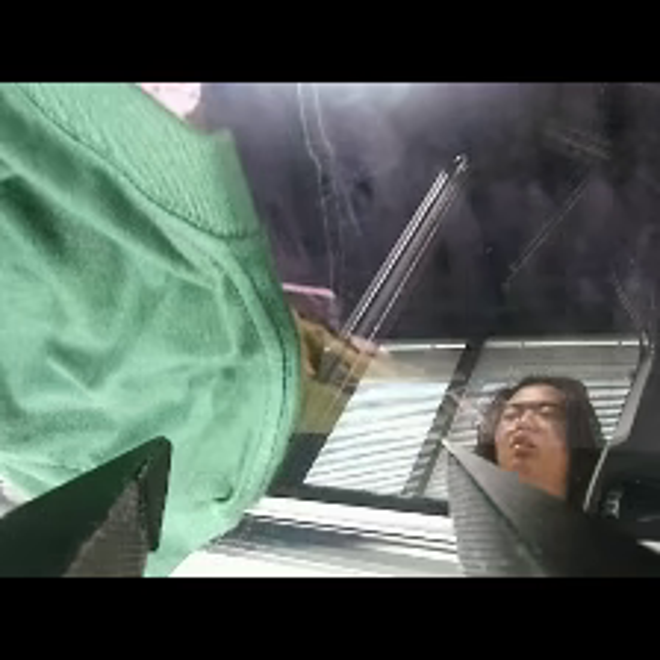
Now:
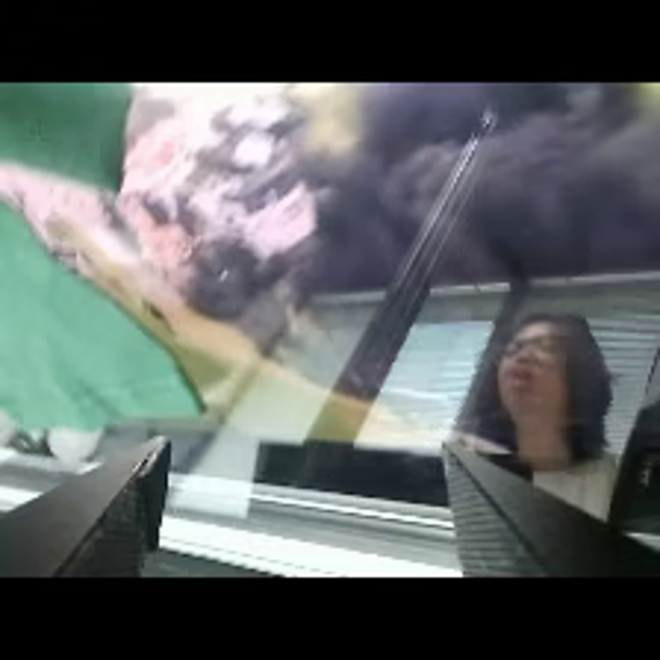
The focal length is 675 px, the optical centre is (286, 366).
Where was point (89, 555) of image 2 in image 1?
on the gripper
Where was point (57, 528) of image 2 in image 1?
on the gripper
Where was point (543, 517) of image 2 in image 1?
on the gripper
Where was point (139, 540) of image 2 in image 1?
on the gripper
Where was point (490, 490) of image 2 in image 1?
on the gripper
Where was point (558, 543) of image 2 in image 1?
on the gripper
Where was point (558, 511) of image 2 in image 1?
on the gripper
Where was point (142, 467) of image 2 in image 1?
on the gripper
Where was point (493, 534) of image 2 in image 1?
on the gripper
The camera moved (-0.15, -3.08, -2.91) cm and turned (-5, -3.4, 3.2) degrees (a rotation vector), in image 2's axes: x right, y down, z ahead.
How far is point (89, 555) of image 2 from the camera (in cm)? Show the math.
In image 1: it moves with the camera, so can't triangulate
Depth ≈ 12.2 cm
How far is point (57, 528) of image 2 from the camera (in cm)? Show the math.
In image 1: it moves with the camera, so can't triangulate
Depth ≈ 11.2 cm
